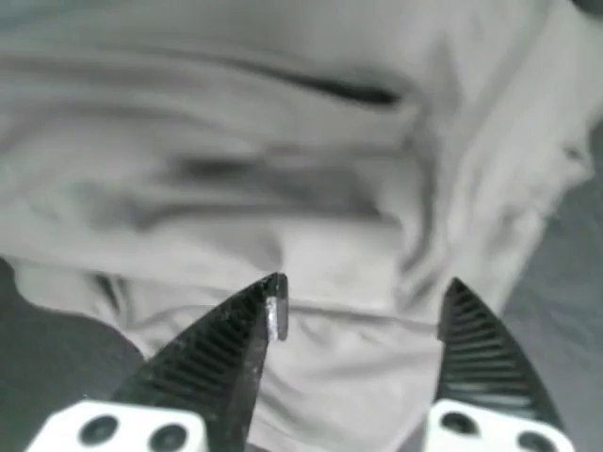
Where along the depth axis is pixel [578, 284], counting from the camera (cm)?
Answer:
I'd estimate 16.3 cm.
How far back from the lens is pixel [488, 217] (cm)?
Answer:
It's roughly 14.9 cm from the lens.
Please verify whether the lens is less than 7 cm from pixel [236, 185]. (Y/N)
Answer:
N
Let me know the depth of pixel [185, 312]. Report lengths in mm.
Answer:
The depth is 165 mm.
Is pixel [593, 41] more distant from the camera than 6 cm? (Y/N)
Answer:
Y
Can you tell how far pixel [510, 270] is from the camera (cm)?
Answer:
Somewhere near 15.9 cm.
